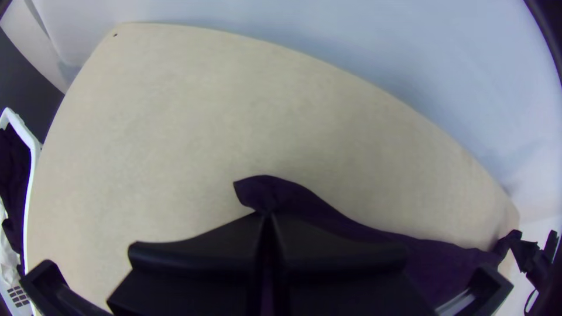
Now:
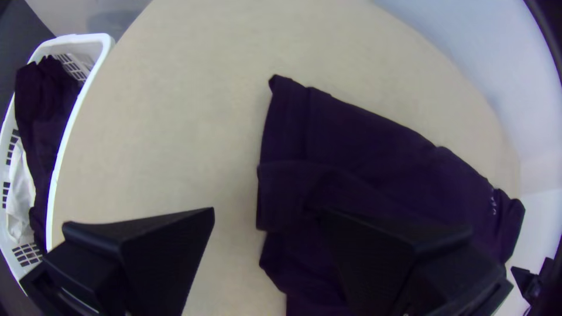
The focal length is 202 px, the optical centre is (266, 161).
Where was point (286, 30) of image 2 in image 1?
[167, 180]
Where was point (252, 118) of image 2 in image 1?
hidden
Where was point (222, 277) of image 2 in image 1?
out of view
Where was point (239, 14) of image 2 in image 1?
[118, 149]
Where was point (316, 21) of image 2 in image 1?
[217, 152]
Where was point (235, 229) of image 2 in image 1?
out of view
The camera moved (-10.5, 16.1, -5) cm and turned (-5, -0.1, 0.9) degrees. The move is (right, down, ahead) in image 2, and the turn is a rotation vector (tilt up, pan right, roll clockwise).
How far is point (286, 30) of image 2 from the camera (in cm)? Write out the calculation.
In image 1: (167, 180)
Lens distortion: too large to triangulate
Depth by eye ~ 20.3 cm
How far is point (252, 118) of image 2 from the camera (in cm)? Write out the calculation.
In image 1: hidden, so can't triangulate
Depth by eye ~ 18.1 cm
